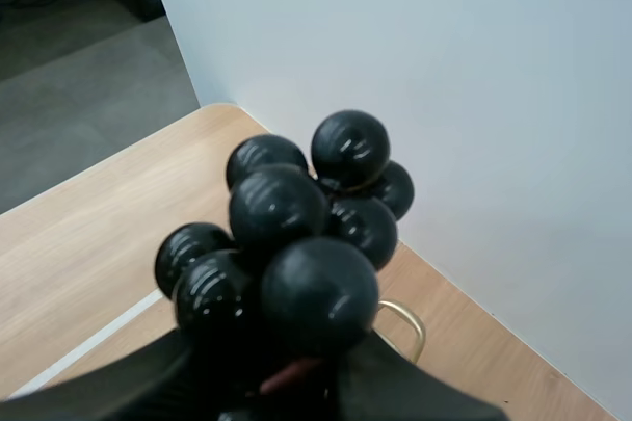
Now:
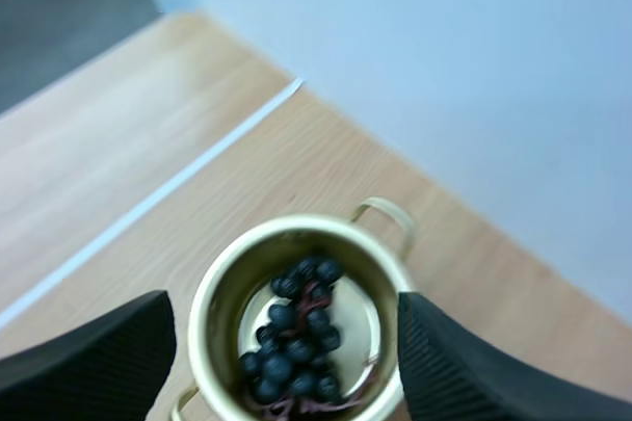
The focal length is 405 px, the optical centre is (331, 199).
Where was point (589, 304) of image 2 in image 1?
[602, 412]
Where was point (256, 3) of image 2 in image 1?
[284, 106]
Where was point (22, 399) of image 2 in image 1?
on the gripper
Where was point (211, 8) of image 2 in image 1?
[242, 104]
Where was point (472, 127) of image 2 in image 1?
[481, 235]
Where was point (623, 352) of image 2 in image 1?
out of view
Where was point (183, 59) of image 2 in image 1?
[212, 146]
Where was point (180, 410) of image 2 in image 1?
out of view
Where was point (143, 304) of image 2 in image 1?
on the gripper
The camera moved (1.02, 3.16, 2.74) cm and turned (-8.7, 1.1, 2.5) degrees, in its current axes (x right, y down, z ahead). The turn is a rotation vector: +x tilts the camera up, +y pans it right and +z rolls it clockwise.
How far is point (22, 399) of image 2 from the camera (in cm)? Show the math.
Same point in image 1: it moves with the camera, so can't triangulate
Depth by eye ≈ 6.1 cm
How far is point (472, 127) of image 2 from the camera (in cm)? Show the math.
Same point in image 1: (481, 235)
Lens distortion: small
Without the rotation = (481, 235) rotated by (8.7, -1.1, -2.5) degrees = (472, 167)
Shift in y = 167 - 127 = 40 px
Pixels from centre = 167 - 199 = -32 px
Depth = (focal length · move down - pixels from centre · move ahead) / shift = (405 · 3.16 - (-32) · 2.74) / 40 = (1279.8 - (-87.68)) / 40 = 1367.48 / 40 = 34.2 cm
